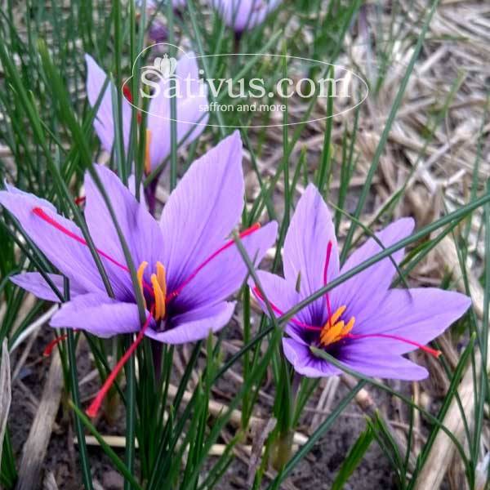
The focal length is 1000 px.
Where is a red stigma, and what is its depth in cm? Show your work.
Pixel: (79, 239)
Edges: (33, 208), (152, 289)
Size in the image = √((152 - 33)² + (289 - 208)²) = 144 px
True size ≈ 3.0 cm
Distance = focal length × true size / size in the image = 1000 × 3.0 / 144 = 20.8 cm
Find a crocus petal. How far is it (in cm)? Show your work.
Pixel: (202, 210)
Edges: (168, 287), (237, 131)
Size in the image = √((237 - 168)² + (287 - 131)²) = 171 px
True size ≈ 3.8 cm
Distance = focal length × true size / size in the image = 1000 × 3.8 / 171 = 22.2 cm
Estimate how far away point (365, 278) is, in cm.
23.8
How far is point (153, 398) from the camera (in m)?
0.216
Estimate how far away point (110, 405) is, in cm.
27.7
